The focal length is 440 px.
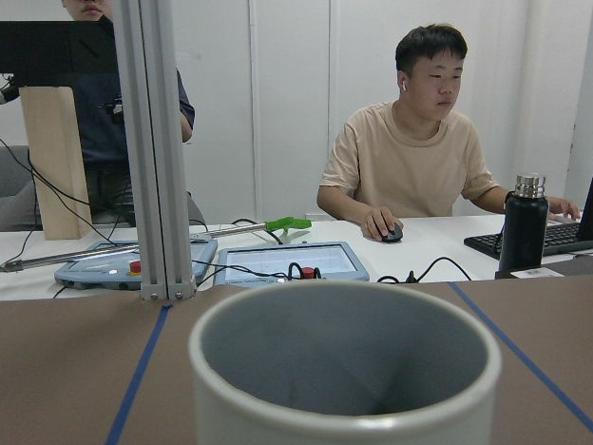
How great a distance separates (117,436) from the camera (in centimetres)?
35.9

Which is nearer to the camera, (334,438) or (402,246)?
(334,438)

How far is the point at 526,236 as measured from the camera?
31.21 inches

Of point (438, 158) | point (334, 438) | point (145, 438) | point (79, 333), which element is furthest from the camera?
point (438, 158)

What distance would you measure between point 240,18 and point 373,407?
2372 mm

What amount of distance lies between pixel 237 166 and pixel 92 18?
1.144 m

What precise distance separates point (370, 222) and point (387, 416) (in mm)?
1102

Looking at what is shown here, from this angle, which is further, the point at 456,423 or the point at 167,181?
the point at 167,181

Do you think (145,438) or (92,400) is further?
(92,400)

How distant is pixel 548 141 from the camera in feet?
6.731

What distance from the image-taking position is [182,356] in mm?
469

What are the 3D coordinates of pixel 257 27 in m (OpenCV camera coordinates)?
(-0.203, -1.006, 2.262)

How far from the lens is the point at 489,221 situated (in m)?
1.314

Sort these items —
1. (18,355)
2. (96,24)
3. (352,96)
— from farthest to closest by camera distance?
(352,96), (96,24), (18,355)

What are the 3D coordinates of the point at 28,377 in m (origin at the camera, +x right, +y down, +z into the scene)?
(-0.267, 0.153, 0.435)

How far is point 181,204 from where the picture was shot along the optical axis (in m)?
0.557

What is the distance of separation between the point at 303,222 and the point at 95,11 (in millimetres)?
961

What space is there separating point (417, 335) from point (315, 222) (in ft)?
3.782

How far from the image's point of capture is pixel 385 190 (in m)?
1.458

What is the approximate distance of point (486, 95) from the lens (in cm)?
236.4

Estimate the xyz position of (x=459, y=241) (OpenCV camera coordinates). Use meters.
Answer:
(0.423, 0.048, 1.140)

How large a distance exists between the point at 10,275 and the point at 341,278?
69.5cm

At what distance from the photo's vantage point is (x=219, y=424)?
0.104 meters
